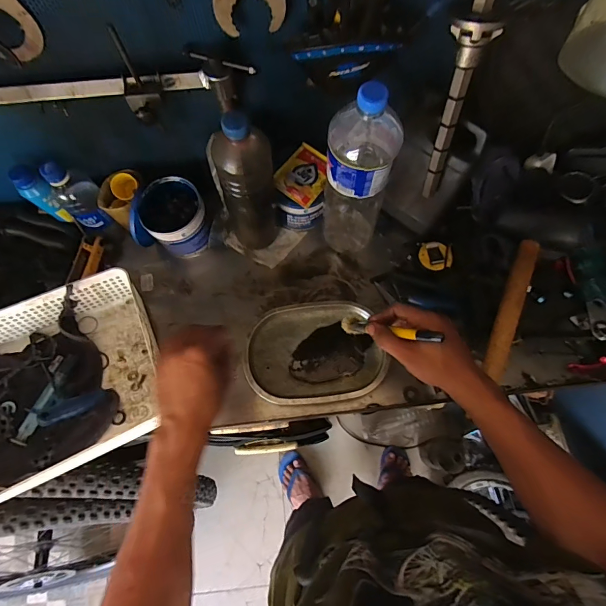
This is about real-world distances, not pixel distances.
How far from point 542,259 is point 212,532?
131.1 cm

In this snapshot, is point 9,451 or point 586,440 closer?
point 9,451

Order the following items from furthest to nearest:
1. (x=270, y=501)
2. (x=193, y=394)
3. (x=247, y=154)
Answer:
(x=270, y=501)
(x=247, y=154)
(x=193, y=394)

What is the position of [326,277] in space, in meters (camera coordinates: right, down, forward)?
(0.041, -0.044, 0.657)

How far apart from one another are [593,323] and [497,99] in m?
0.335

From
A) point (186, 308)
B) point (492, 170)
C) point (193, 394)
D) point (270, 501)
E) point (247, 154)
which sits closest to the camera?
point (193, 394)

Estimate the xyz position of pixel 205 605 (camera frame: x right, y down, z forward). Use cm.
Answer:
(-31.7, 97.9, 122.9)

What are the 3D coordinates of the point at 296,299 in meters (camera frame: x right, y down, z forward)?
(-0.012, -0.006, 0.647)

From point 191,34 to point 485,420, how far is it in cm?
55.9

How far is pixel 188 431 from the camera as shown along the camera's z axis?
1.316ft

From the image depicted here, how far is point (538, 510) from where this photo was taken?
0.390m

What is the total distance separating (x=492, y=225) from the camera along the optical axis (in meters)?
0.574

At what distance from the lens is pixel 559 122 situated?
0.566 m

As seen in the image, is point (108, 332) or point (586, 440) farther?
point (586, 440)

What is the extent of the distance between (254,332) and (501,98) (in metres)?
0.485

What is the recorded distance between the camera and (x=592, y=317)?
0.531 meters

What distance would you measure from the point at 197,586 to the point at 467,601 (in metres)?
1.297

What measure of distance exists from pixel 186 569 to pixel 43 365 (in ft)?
1.255

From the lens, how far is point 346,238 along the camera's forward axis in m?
0.665

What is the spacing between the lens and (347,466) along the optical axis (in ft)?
4.376

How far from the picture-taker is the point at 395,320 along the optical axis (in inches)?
19.43

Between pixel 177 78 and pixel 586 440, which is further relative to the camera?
pixel 586 440

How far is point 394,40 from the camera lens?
0.434 metres
